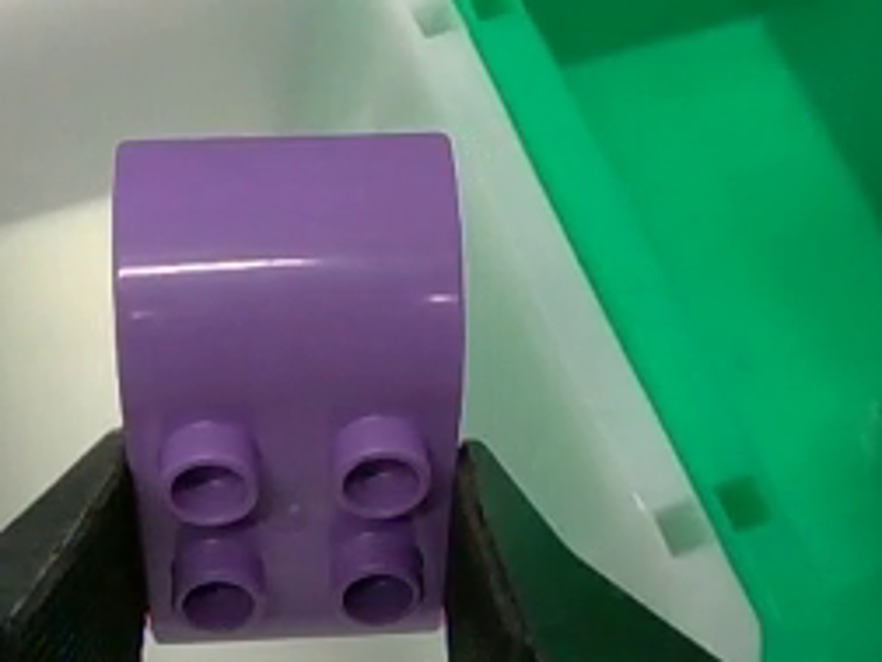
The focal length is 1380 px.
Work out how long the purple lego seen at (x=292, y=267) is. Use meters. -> Around 0.051 meters long.
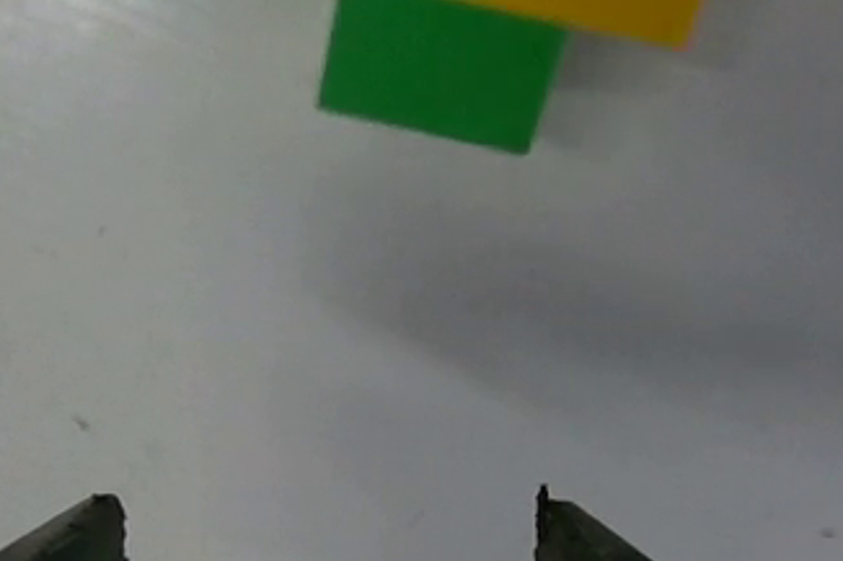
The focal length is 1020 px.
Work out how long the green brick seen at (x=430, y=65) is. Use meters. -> Around 0.031 meters long.
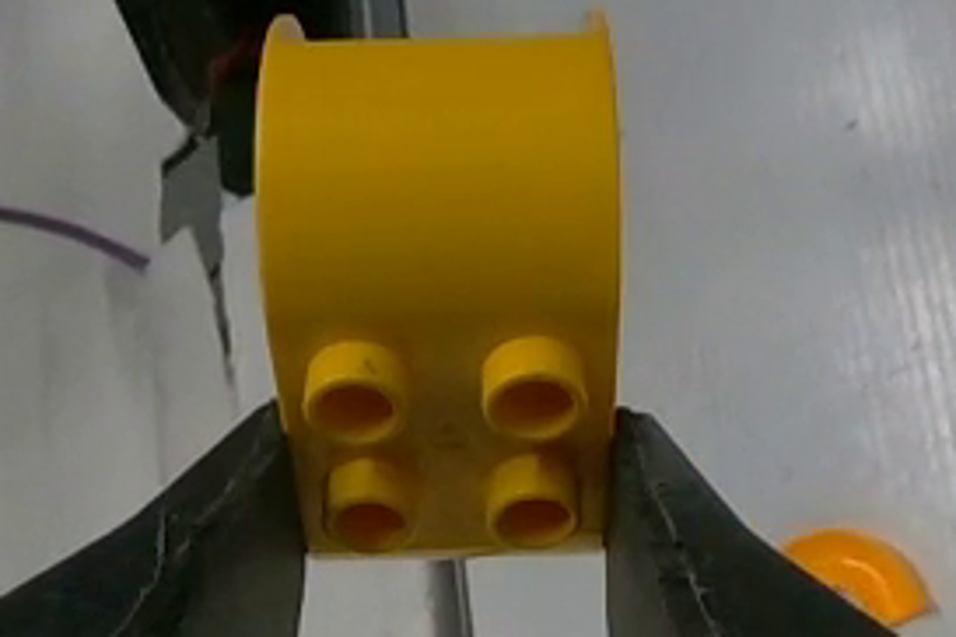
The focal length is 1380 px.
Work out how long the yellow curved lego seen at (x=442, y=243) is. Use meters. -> Around 0.051 meters long.
